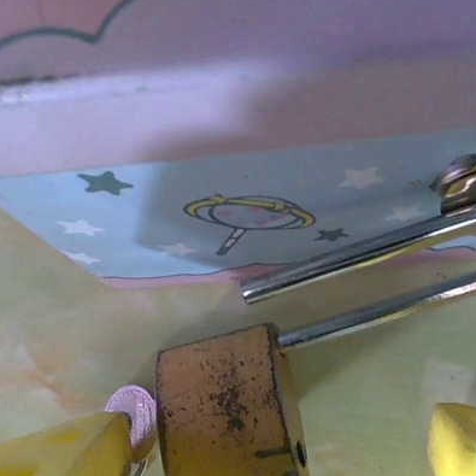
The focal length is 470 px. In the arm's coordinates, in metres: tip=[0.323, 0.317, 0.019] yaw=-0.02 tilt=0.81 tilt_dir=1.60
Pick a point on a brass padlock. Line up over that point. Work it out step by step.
Brass padlock: at (227, 413)
Going straight down, the gripper lands at: (279, 431)
Error right in the picture ≈ -0.009 m
Error up in the picture ≈ 0.004 m
Picture right, in the arm's axes = (cos(yaw), sin(yaw)) = (cos(-0.02), sin(-0.02)) = (1.000, -0.020)
Picture up, in the arm's axes = (-sin(yaw), cos(yaw)) = (0.020, 1.000)
Move = error right × picture right + error up × picture up = -0.009 × (1.000, -0.020) + 0.004 × (0.020, 1.000) = (-0.009, 0.004) m
Target = tip + move = (0.323, 0.317) + (-0.009, 0.004) = (0.314, 0.321) m
Distance to move = √((-0.009)² + 0.004²) = 0.010 m
Lined up to begin with (within 0.02 m)? 0.010 < 0.02, so yes
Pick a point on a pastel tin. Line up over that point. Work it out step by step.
Pastel tin: at (244, 30)
Going straight down, the gripper lands at: (279, 431)
Error right in the picture ≈ 0.001 m
Error up in the picture ≈ 0.036 m
Picture right, in the arm's axes = (cos(yaw), sin(yaw)) = (cos(-0.02), sin(-0.02)) = (1.000, -0.020)
Picture up, in the arm's axes = (-sin(yaw), cos(yaw)) = (0.020, 1.000)
Move = error right × picture right + error up × picture up = 0.001 × (1.000, -0.020) + 0.036 × (0.020, 1.000) = (0.002, 0.036) m
Target = tip + move = (0.323, 0.317) + (0.002, 0.036) = (0.325, 0.353) m
Distance to move = √(0.002² + 0.036²) = 0.036 m
Lined up to begin with (within 0.02 m)? 0.036 ≥ 0.02, so no
